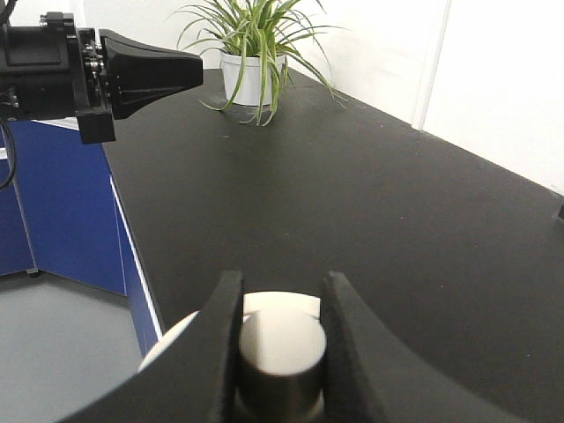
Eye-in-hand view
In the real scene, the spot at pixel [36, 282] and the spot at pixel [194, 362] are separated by 182.7cm, point to point.
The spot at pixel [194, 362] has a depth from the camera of 7.6cm.
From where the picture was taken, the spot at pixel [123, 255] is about 133.4cm away.
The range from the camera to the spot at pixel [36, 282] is 163.8cm.
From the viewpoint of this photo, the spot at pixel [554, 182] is 80.8cm away.
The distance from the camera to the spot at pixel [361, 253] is 60.0cm.
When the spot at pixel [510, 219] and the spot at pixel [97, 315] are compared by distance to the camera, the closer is the spot at pixel [510, 219].
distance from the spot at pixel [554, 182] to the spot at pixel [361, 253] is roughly 46.2cm
